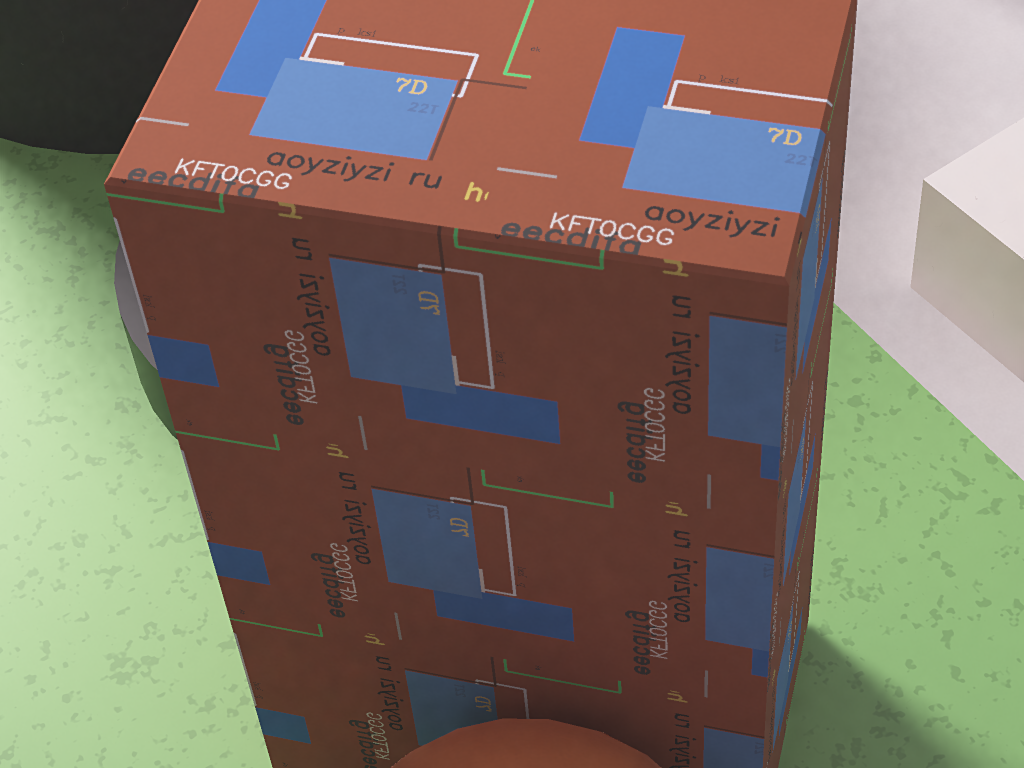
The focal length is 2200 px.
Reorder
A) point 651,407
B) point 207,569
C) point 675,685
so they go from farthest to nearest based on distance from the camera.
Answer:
point 207,569 → point 675,685 → point 651,407

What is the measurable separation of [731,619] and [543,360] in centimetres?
6.3

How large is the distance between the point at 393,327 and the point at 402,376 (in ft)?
0.035

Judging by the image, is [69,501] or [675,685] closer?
[675,685]

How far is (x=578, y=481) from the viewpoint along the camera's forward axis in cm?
32.7

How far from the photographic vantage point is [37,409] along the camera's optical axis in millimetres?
489

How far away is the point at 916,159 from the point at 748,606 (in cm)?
21.1

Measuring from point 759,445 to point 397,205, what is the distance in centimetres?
6.2

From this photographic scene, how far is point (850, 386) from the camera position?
479mm

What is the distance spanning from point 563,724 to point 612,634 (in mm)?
21

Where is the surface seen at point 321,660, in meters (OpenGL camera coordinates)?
(-0.034, -0.049, -0.388)

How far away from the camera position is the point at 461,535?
346 mm

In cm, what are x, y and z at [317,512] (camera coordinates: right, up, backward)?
(-3.1, -2.1, -35.1)

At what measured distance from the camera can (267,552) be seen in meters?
0.365

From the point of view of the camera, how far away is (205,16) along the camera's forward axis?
321 millimetres

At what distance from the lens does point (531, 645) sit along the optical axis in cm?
36.6

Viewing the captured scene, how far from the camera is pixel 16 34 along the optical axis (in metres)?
0.512

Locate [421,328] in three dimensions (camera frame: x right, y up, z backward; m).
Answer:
(-0.013, 0.008, -0.308)

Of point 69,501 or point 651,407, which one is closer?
point 651,407

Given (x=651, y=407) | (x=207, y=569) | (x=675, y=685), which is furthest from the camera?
(x=207, y=569)

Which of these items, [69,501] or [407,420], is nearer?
[407,420]

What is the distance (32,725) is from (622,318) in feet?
0.641

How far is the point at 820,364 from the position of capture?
0.360m
